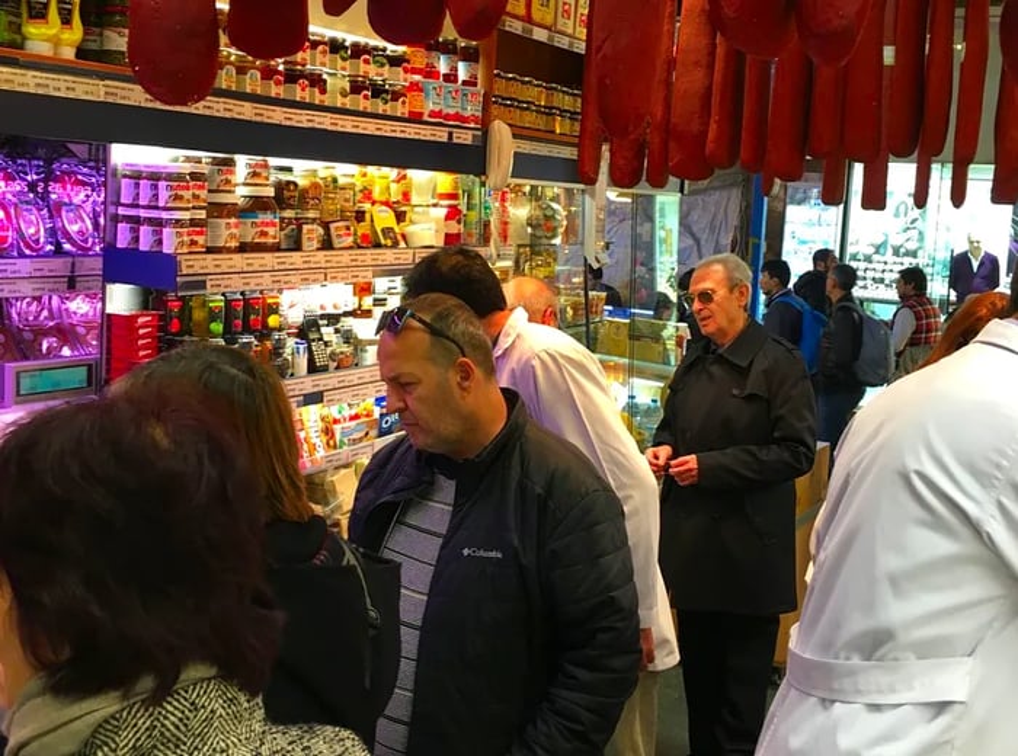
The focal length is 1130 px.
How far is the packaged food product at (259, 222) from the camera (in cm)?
362.3
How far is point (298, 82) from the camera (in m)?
3.588
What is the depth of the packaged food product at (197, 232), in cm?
331.6
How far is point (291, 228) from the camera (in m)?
3.771
